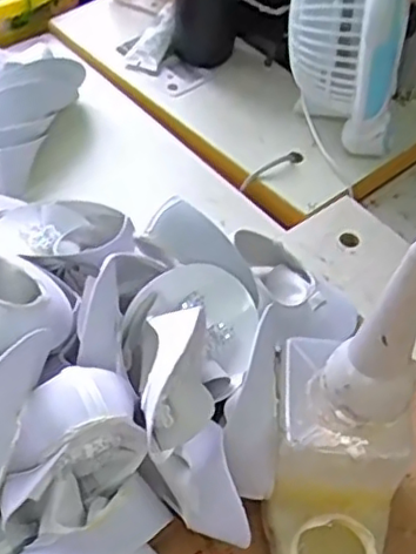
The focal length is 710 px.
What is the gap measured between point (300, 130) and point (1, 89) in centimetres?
38.3

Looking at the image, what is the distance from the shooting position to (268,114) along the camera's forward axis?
1012 millimetres

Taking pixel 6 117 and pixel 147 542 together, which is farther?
pixel 6 117

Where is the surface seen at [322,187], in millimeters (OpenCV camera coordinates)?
(145, -109, 936)

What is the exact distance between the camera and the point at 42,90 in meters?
0.972

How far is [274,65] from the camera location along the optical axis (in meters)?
1.100

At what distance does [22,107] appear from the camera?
0.955 m

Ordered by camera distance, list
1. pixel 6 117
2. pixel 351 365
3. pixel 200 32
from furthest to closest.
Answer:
pixel 200 32, pixel 6 117, pixel 351 365

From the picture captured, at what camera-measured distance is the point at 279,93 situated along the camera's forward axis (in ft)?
3.408

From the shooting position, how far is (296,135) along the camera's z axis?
98.3 centimetres

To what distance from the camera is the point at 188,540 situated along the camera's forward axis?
57.5cm

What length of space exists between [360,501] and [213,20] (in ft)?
2.358

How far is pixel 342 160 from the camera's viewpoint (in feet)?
3.150

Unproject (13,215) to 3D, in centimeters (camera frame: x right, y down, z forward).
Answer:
(-20.3, -6.1, 76.2)

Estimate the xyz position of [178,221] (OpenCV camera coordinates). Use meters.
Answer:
(-0.027, -0.047, 0.650)

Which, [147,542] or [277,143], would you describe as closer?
[147,542]

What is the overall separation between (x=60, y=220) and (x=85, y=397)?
0.314 meters

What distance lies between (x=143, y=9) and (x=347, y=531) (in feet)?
2.949

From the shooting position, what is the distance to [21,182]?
2.985 ft

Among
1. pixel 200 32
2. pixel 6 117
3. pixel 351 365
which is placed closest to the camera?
pixel 351 365

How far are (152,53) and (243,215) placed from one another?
0.311m

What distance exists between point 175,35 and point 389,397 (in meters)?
0.711

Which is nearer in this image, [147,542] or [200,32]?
[147,542]
